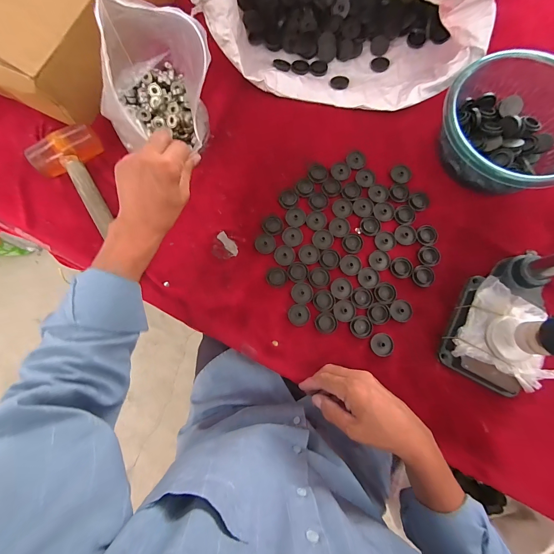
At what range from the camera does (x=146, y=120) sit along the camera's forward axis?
0.47 m

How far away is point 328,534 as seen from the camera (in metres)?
0.26

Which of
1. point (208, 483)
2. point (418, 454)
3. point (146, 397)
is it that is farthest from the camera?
point (146, 397)

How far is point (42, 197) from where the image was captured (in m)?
0.50

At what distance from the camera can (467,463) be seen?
0.40 metres

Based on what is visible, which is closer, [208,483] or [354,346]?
[208,483]

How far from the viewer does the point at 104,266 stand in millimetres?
321

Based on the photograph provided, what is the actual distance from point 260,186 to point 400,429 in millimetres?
405

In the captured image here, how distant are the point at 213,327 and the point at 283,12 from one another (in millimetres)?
587

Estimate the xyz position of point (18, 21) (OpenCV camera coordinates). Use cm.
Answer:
(-36.9, -36.5, 40.8)

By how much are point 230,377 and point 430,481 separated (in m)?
0.36

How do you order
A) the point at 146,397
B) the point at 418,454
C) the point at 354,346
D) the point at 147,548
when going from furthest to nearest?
the point at 146,397
the point at 354,346
the point at 418,454
the point at 147,548

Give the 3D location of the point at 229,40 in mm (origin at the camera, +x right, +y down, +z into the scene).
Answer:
(-77, -385, 465)

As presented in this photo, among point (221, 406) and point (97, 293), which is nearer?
point (97, 293)

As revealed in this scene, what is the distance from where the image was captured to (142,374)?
109.8 cm

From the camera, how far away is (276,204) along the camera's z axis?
483 millimetres

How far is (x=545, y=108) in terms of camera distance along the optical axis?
458 mm

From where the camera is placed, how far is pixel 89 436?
0.25m

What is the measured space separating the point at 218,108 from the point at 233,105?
0.03 m

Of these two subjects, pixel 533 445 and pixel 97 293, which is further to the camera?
pixel 533 445

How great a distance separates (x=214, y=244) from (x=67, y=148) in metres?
0.29

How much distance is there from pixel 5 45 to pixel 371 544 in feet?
2.52

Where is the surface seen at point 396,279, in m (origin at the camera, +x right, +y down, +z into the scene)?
(0.188, 0.005, 0.447)
